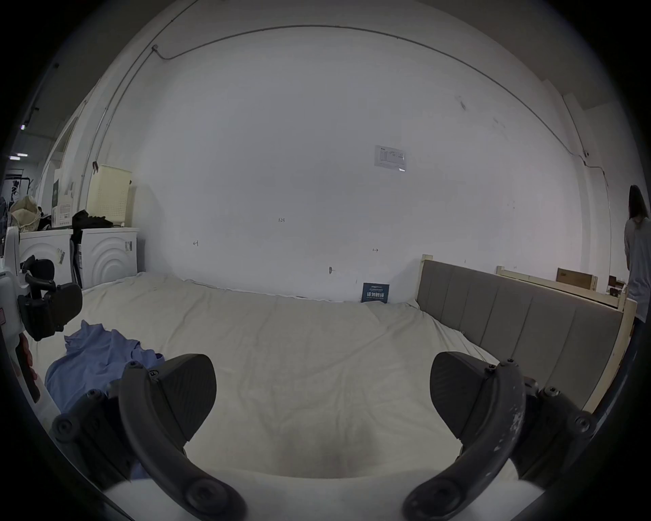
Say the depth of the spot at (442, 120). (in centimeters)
About 109.4 cm
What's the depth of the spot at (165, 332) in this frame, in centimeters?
About 47.6 cm
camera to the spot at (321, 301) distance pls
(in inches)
About 43.9 in
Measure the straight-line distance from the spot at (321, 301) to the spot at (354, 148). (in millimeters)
About 1012 mm
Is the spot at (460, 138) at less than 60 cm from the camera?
No
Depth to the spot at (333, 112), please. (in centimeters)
About 110.1 cm
